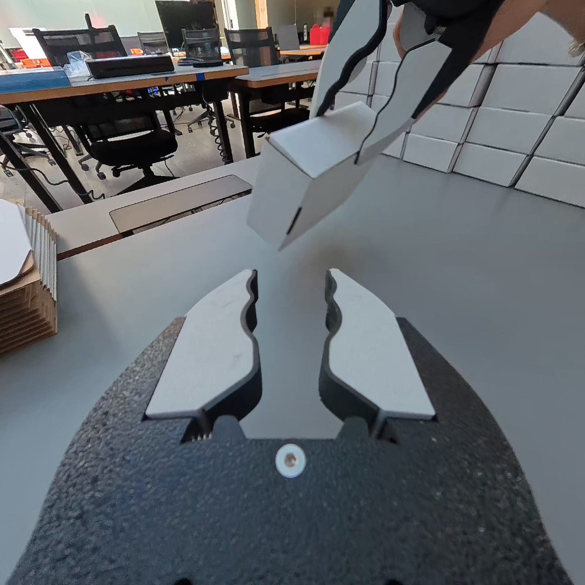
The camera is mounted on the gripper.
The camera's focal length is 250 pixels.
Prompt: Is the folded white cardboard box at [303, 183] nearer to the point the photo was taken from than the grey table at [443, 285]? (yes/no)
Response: yes

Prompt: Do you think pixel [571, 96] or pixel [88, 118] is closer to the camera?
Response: pixel [571, 96]

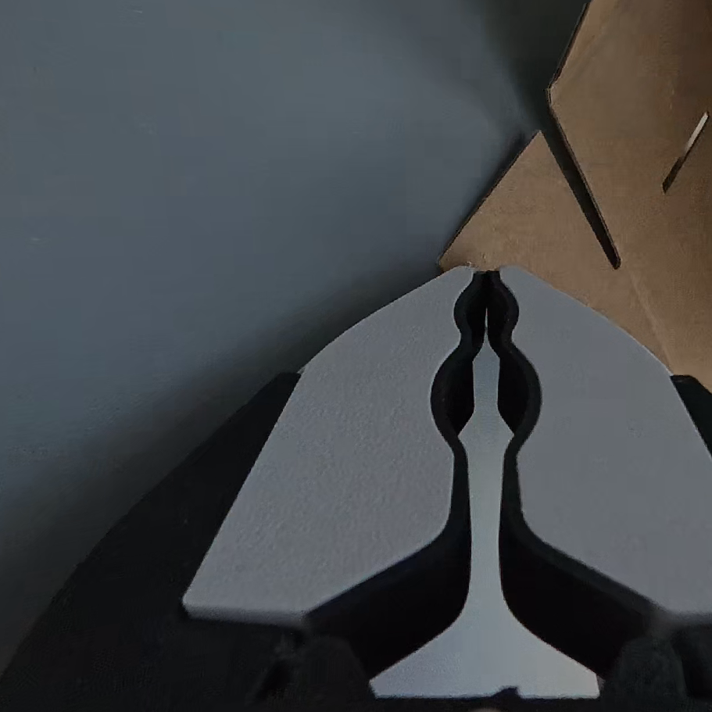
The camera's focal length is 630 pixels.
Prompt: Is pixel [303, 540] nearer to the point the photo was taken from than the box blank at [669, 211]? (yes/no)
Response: yes

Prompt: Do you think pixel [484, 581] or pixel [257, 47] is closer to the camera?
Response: pixel [257, 47]

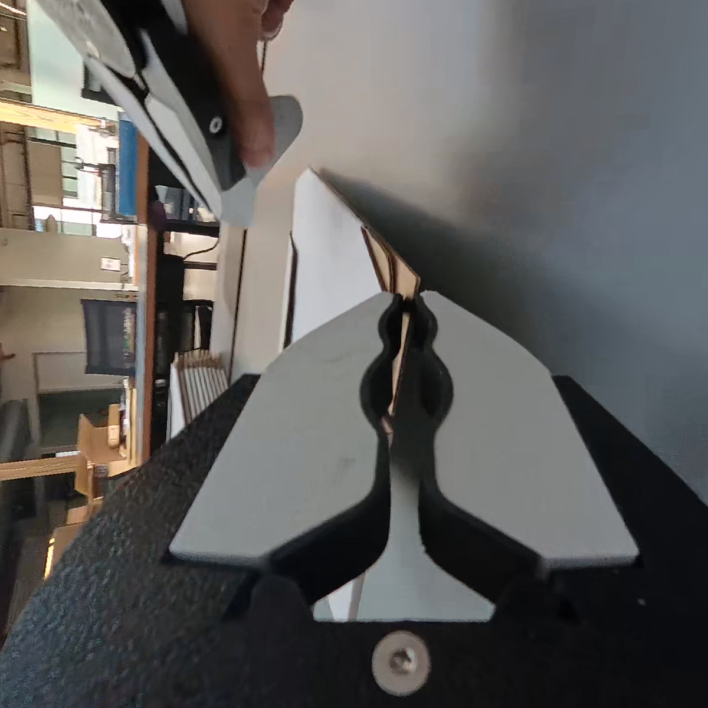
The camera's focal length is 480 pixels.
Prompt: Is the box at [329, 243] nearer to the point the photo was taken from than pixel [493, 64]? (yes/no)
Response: no

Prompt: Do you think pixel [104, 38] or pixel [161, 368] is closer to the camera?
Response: pixel [104, 38]

